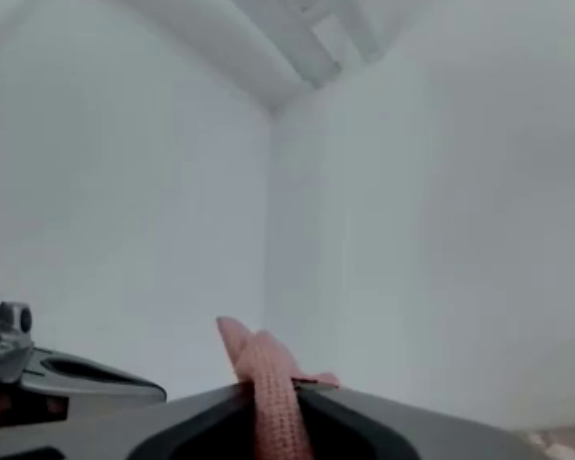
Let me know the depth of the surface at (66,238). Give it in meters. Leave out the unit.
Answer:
0.397
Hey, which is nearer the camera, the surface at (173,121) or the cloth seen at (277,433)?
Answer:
cloth seen at (277,433)
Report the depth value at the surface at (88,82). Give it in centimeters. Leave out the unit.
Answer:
46.4
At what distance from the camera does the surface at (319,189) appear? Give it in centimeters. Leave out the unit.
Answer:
78.6
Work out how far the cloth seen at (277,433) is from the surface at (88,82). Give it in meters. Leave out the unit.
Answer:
0.783
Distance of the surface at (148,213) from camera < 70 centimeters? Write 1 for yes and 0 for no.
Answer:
1
